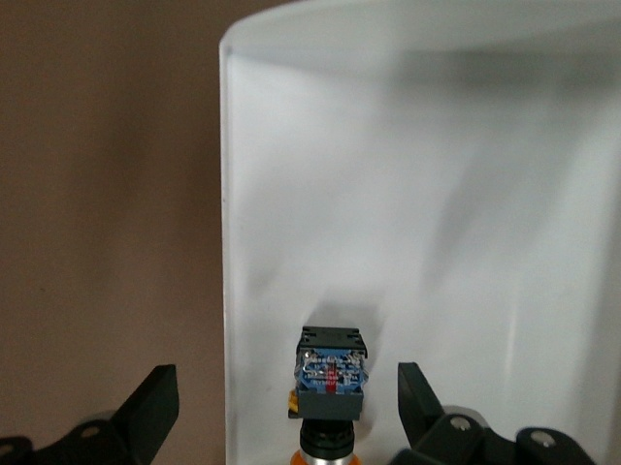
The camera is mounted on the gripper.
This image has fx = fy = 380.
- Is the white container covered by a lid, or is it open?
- The white container is open, with its interior visible.
- Give the depth of the point at (331,373) relative to the camera. (Unit: centimeters)
- About 18.8cm.
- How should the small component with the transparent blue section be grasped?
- Gently, by its sturdy dark housing.
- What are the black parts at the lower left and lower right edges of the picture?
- The gripper's fingers.
